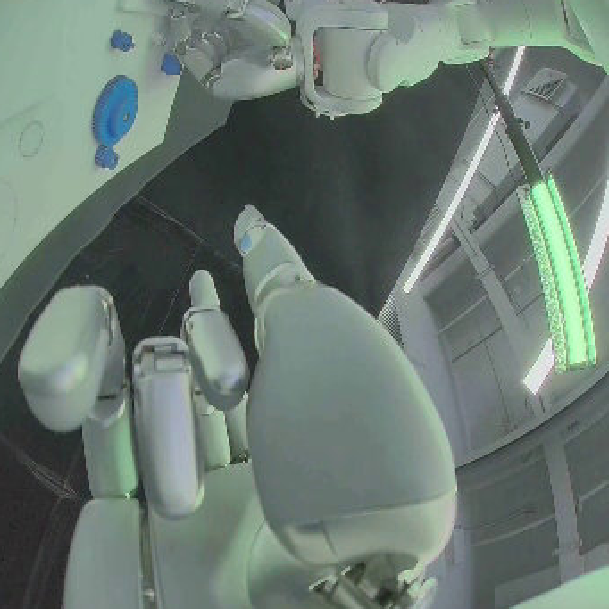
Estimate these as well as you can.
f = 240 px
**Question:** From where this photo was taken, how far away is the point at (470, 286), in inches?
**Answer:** 106.2 inches

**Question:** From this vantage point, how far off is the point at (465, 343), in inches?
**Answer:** 105.7 inches

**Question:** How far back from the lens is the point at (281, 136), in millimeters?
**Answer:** 959 millimeters

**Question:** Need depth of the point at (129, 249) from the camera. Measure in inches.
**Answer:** 27.5 inches

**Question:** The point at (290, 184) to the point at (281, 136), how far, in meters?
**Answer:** 0.179 meters

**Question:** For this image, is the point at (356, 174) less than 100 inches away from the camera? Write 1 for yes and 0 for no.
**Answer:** 1

